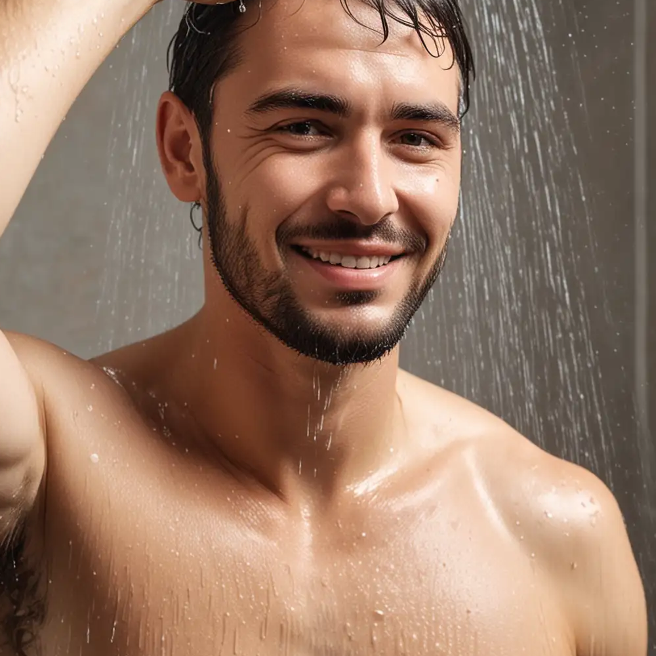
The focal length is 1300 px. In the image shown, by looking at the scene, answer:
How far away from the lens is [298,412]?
1032 mm

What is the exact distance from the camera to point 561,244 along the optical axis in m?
1.85

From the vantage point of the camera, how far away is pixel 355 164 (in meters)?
0.93

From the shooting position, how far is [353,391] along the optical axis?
1.04 metres

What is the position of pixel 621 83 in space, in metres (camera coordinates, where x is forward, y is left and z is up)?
(1.81, -0.41, 0.34)

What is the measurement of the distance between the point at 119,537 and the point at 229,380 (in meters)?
0.16

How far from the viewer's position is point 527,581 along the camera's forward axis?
106cm

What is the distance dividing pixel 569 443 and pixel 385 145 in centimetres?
107

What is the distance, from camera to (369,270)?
941 mm

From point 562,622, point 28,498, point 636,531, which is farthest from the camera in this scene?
point 636,531

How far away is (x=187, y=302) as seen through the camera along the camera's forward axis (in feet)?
5.82

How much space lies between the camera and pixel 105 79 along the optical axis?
168 cm

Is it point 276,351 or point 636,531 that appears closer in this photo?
point 276,351

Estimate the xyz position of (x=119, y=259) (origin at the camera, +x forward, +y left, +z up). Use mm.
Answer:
(1741, 281, 92)

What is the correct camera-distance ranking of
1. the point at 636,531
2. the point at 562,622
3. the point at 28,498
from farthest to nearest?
the point at 636,531
the point at 562,622
the point at 28,498

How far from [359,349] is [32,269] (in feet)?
2.85

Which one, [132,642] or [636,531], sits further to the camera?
[636,531]

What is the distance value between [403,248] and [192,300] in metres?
0.85

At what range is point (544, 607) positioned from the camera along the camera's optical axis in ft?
3.46

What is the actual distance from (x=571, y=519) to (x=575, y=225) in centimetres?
82

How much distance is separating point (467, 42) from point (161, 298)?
0.82 metres

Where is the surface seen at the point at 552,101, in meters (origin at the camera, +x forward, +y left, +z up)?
(1.83, -0.32, 0.32)
